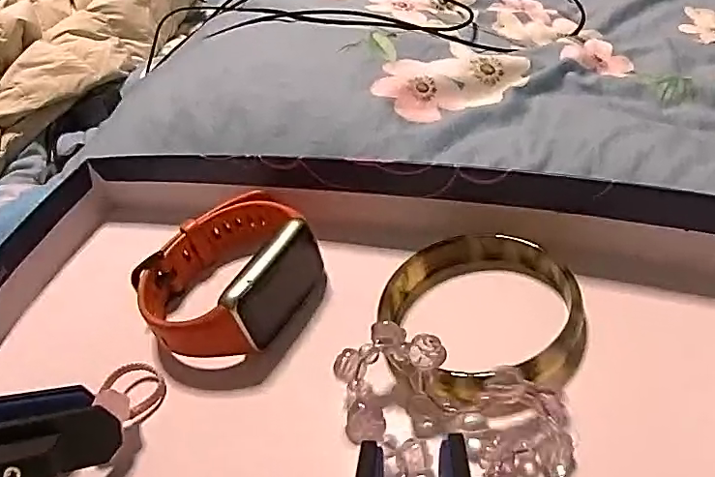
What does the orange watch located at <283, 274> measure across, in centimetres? 6.2cm or so.
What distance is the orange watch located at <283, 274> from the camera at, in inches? It's about 7.4in away.
